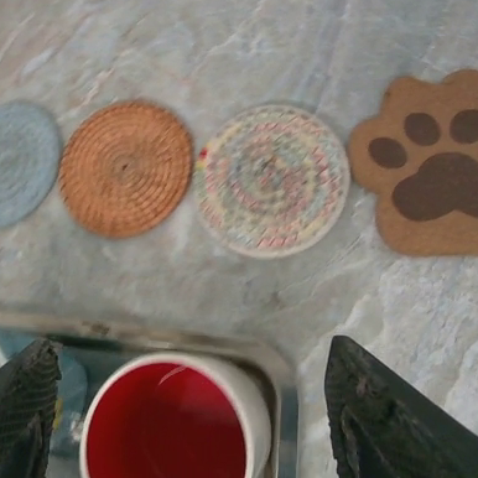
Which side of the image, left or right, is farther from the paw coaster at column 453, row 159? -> left
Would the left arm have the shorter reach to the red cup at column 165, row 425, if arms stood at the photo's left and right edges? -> yes
